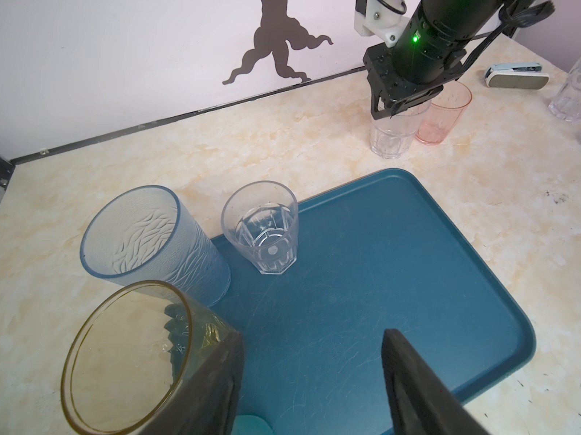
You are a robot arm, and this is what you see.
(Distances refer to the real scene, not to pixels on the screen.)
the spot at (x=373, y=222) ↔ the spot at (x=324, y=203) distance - 3.0 in
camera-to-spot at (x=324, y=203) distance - 14.5 in
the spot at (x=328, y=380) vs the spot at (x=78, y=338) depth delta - 3.3 in
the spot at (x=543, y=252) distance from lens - 11.6 in
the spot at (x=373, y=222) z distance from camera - 13.5 in
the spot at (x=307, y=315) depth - 11.6 in
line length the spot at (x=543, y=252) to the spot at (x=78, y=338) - 19.2 in
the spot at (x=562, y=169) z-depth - 13.7 in
